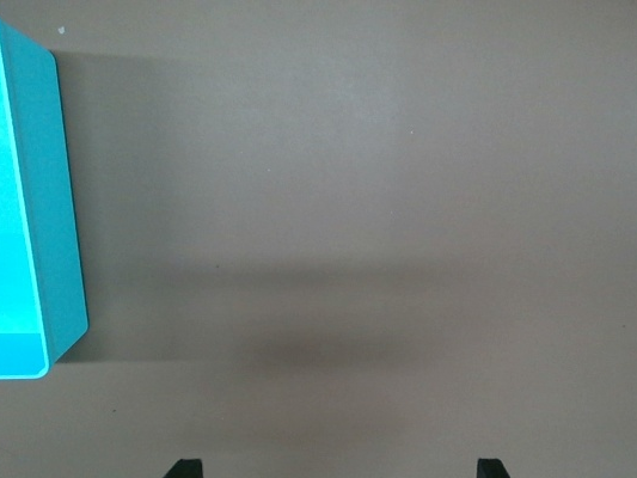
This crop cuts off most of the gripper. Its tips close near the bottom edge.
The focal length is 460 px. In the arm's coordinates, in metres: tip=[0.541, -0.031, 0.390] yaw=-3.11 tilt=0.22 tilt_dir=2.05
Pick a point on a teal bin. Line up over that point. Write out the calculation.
Teal bin: at (41, 307)
Going straight down, the gripper lands at: (328, 251)
Gap right in the image ~ -0.270 m
Gap up in the image ~ -0.022 m
Image right, in the arm's axes = (cos(yaw), sin(yaw)) = (cos(-3.11), sin(-3.11)) = (-1.000, -0.032)
Image up, in the arm's axes = (-sin(yaw), cos(yaw)) = (0.032, -1.000)
Move = gap right * image right + gap up * image up = -0.270 * (-1.000, -0.032) + (-0.022) * (0.032, -1.000) = (0.269, 0.031) m
Target = tip + move = (0.541, -0.031) + (0.269, 0.031) = (0.810, 0.000) m
Distance to move = sqrt(0.269**2 + 0.031**2) = 0.271 m
Lined up before the move (within 0.02 m)? 0.271 >= 0.02, so no
